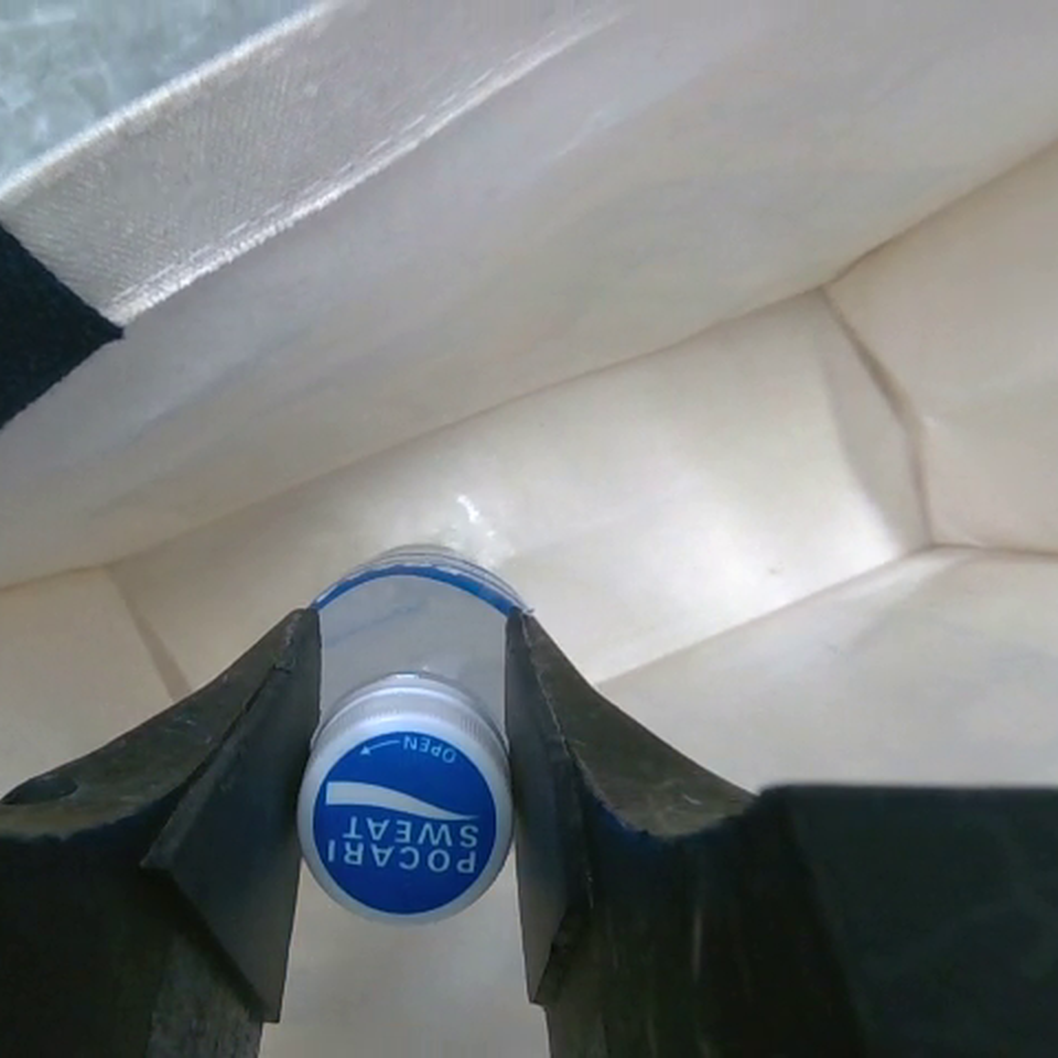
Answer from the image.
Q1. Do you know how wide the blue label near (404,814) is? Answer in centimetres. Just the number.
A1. 2.3

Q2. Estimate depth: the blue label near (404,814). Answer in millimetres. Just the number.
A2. 109

